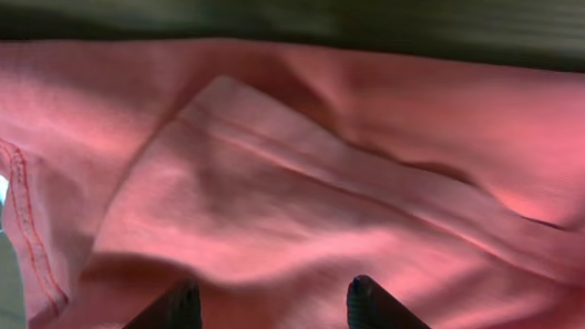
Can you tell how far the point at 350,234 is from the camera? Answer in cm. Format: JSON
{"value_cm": 14.3}
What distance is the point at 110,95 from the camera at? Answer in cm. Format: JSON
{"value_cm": 12.9}
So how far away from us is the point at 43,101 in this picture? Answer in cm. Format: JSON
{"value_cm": 12.6}
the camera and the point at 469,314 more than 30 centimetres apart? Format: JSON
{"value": false}
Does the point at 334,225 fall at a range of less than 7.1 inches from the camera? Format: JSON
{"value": true}
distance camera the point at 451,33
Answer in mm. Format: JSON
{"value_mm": 128}
